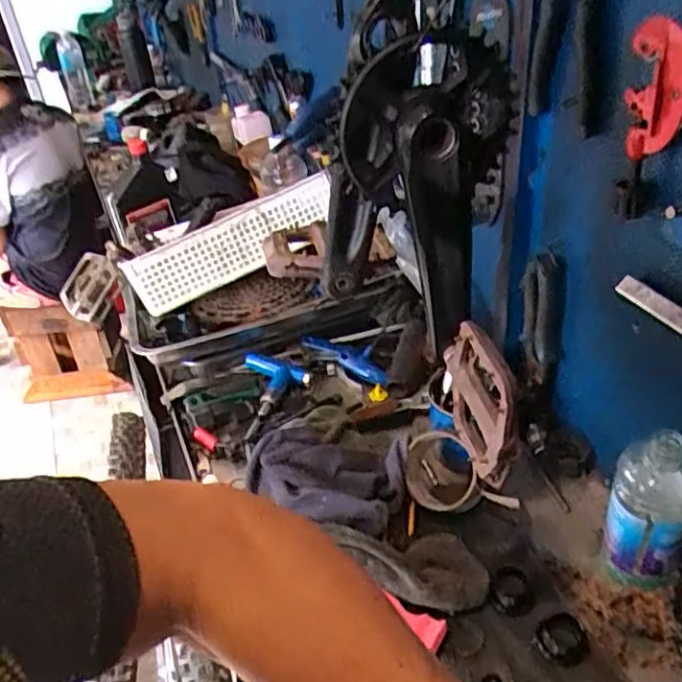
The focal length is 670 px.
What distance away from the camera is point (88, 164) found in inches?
73.16

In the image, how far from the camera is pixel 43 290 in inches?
81.19

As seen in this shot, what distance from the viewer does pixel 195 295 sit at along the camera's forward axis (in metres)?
0.93

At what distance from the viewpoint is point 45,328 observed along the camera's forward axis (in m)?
2.22

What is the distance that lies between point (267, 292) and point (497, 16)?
0.48 metres

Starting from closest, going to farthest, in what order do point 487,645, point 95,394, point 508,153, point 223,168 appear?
point 487,645
point 508,153
point 223,168
point 95,394

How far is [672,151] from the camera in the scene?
0.52 m

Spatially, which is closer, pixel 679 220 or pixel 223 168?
pixel 679 220

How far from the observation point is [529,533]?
2.250 ft

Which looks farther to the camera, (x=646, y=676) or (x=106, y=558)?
(x=646, y=676)

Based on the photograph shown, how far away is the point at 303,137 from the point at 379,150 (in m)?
0.52

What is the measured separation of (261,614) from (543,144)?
0.56 metres

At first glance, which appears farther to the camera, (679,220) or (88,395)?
(88,395)

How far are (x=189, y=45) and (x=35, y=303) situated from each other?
92.4 cm

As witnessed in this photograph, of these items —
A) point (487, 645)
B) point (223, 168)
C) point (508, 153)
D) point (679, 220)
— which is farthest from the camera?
point (223, 168)

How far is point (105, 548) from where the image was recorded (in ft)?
0.91

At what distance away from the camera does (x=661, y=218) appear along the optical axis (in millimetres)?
536

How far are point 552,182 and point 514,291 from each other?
0.455 ft

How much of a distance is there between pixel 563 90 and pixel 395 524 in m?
0.45

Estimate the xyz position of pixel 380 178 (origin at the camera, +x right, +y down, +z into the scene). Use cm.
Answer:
(2.7, -11.3, 46.5)

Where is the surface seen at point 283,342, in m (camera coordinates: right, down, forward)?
(-0.083, 0.003, 0.962)

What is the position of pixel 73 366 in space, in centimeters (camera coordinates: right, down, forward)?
(-95.5, 9.3, 239.6)

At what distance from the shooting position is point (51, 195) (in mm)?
1864
